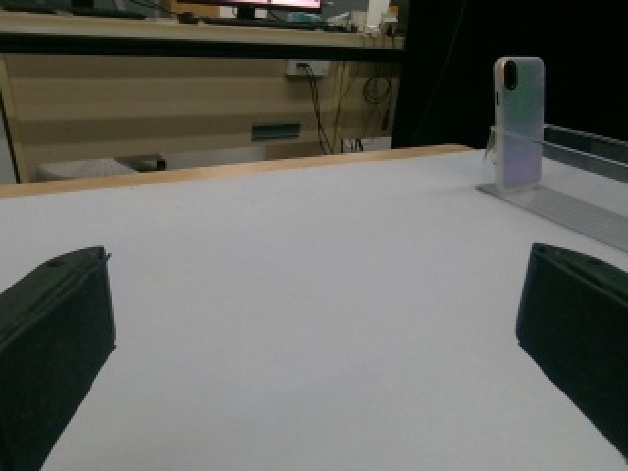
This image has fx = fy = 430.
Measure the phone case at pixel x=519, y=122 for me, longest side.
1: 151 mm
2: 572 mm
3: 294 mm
1: 151 mm
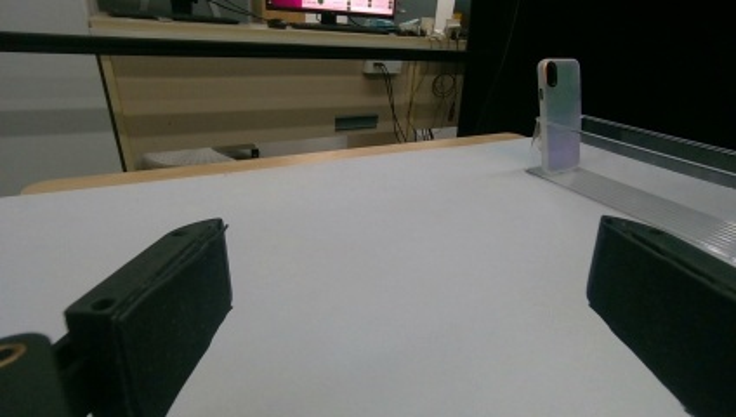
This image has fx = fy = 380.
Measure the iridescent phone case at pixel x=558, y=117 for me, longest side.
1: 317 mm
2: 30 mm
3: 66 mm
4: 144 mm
4: 144 mm
